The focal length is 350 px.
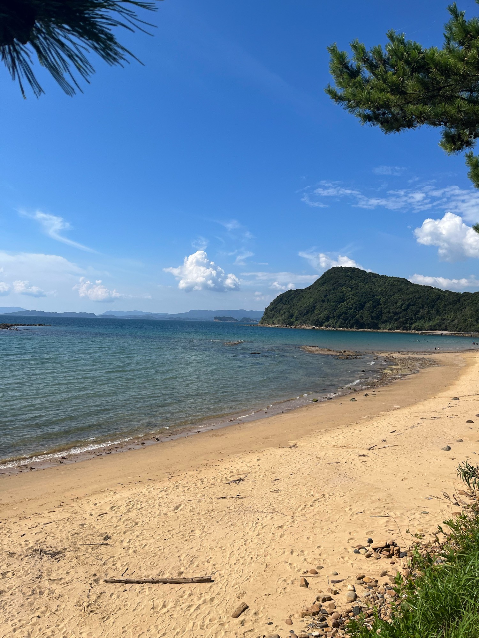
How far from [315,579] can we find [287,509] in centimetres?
224

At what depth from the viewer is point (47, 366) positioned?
1132 inches

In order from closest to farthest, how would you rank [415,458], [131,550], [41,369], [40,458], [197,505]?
[131,550]
[197,505]
[415,458]
[40,458]
[41,369]

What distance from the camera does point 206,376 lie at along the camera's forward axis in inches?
1088

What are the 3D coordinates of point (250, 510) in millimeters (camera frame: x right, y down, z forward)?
(221, 3843, 6934)

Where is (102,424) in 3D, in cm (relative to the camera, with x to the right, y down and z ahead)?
(-588, 455, 1486)

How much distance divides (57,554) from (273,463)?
5.67 meters

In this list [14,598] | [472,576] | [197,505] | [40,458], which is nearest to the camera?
[472,576]

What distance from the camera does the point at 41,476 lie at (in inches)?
387

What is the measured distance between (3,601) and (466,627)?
553cm

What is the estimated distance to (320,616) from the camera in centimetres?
385

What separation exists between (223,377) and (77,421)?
546 inches

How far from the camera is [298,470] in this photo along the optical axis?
9047mm

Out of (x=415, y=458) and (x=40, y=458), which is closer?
(x=415, y=458)

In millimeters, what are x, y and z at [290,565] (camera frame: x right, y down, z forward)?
(749, 3634, 5090)

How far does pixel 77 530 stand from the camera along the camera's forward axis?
6488 mm

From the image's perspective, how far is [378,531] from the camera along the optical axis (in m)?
5.65

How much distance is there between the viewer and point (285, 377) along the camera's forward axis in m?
29.1

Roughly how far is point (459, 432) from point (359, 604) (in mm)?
9475

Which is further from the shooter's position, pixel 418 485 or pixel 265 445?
pixel 265 445

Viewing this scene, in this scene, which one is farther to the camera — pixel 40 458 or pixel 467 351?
pixel 467 351

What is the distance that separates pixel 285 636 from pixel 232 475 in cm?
549

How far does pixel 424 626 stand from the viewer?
2.91 metres
